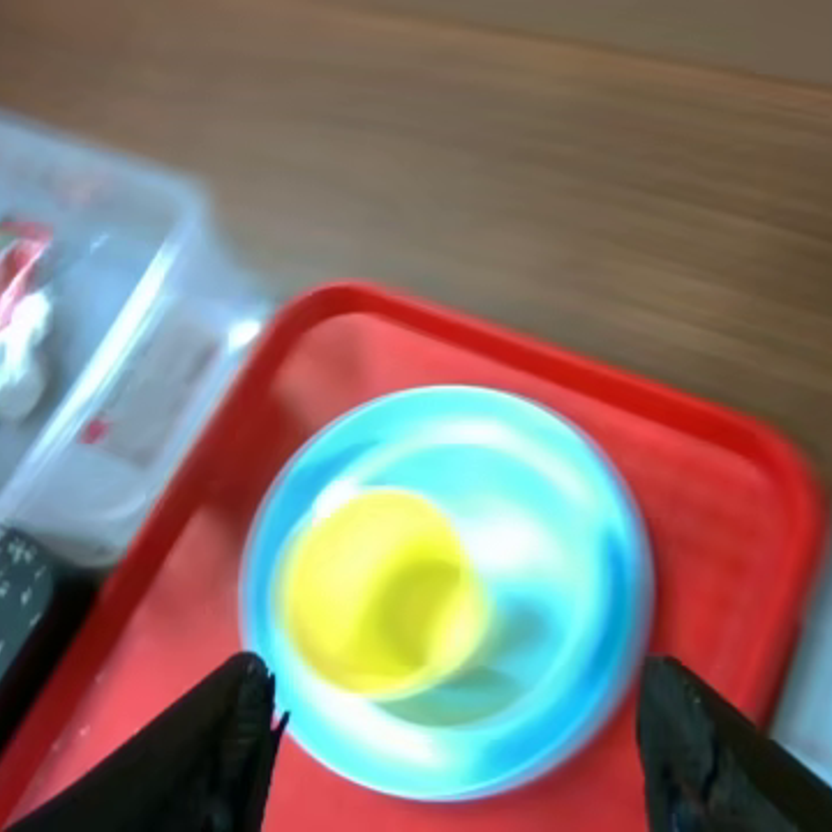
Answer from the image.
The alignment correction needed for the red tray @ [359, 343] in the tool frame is 55 mm left and 68 mm down.
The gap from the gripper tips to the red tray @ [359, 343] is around 340 mm.
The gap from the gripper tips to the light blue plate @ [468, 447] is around 282 mm.
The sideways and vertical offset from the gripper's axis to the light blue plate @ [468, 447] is 6 mm right and 100 mm down.
